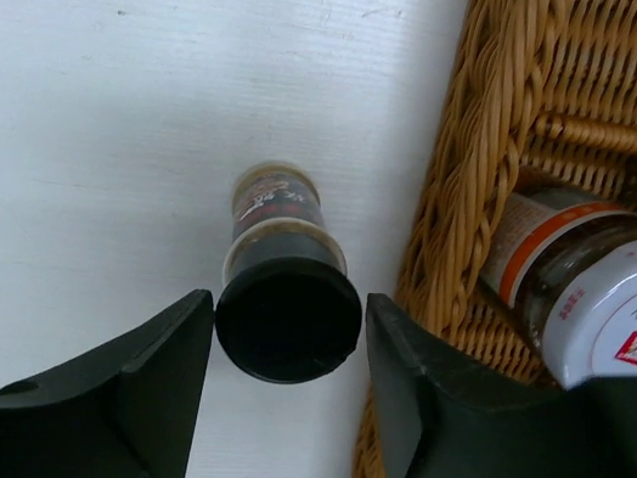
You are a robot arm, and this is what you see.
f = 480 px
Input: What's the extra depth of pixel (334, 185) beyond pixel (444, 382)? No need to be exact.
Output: 15 cm
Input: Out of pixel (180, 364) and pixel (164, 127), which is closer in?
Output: pixel (180, 364)
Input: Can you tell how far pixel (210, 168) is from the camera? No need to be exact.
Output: 21 cm
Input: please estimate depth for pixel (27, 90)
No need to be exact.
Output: 19 cm
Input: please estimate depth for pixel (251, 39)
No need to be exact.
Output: 20 cm
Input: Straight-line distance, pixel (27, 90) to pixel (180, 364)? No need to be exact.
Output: 15 cm
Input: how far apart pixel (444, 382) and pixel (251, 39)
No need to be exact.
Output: 17 cm
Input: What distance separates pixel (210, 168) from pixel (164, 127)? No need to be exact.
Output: 3 cm
